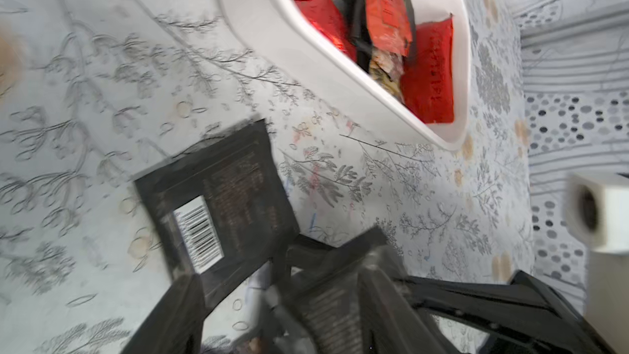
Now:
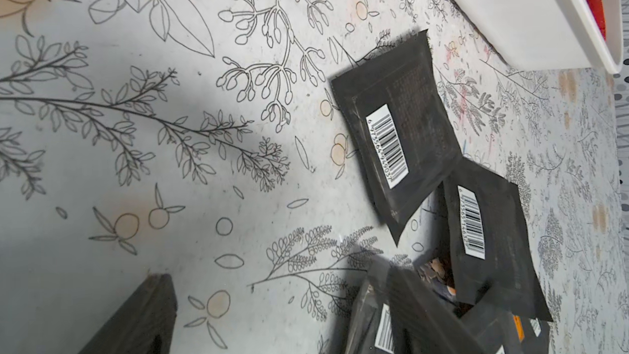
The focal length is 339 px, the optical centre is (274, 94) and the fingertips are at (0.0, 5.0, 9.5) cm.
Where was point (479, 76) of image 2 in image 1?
[337, 150]
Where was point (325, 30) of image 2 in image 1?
[134, 134]
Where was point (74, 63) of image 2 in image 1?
out of view
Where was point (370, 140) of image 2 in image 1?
[177, 231]
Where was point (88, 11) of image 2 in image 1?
out of view
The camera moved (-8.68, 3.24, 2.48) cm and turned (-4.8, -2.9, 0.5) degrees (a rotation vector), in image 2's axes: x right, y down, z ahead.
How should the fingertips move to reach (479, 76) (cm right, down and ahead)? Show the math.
Match in image 1: (337, 150)
Lens distortion: small
With the camera's turn undone = (337, 150) rotated by (4.8, 2.9, -0.5) degrees = (355, 121)
Parallax in x = 355 - 479 = -124 px
Pixels from centre = 355 - 274 = 81 px
Depth = (focal length * move right - pixels from centre * move ahead) / parallax = (339 * (-8.68) - 81 * 2.48) / (-124) = (-2942.52 - 200.88) / (-124) = -3143.4 / (-124) = 25.4 cm
Right of the camera = (x - centre x) * depth / focal length = (479 - 274) * 25.4 / 339 = 15.4 cm
Down from the camera = (y - centre y) * depth / focal length = (76 - 94) * 25.4 / 339 = -1.3 cm
From the fingertips = (right, down, depth) - fingertips = (15.4, -1.3, 25.4) - (0.0, 5.0, 9.5) = (15.4, -6.3, 15.9) cm
Is that point where the fingertips would close? no
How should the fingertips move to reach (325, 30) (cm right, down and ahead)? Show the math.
Match in image 1: (134, 134)
Lens distortion: small
With the camera's turn undone = (134, 134) rotated by (4.8, 2.9, -0.5) degrees = (155, 106)
Parallax in x = 155 - 325 = -170 px
Pixels from centre = 155 - 274 = -119 px
Depth = (focal length * move right - pixels from centre * move ahead) / parallax = (339 * (-8.68) - (-119) * 2.48) / (-170) = (-2942.52 - (-295.12)) / (-170) = -2647.4 / (-170) = 15.6 cm
Right of the camera ~ 2.3 cm
Down from the camera ~ -2.7 cm
From the fingertips = (right, down, depth) - fingertips = (2.3, -2.7, 15.6) - (0.0, 5.0, 9.5) = (2.3, -7.7, 6.1) cm
Is that point where the fingertips would close? no
